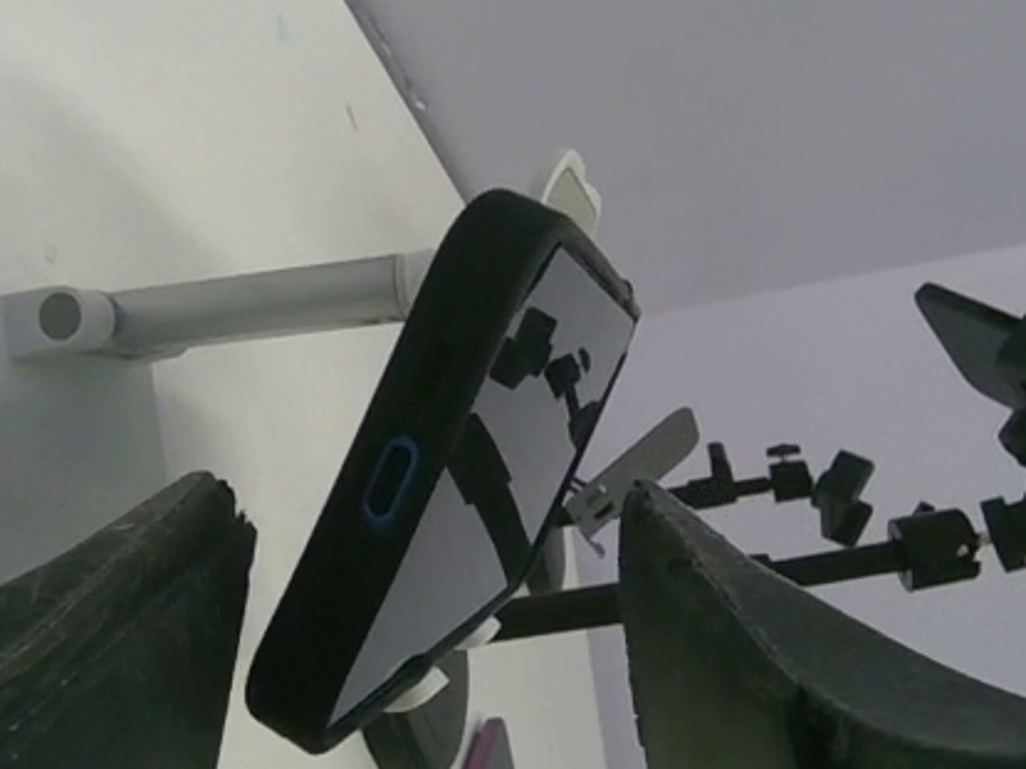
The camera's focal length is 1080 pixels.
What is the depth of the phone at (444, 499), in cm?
13.5
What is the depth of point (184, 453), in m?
0.284
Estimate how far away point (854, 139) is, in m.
0.784
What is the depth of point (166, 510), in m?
0.123
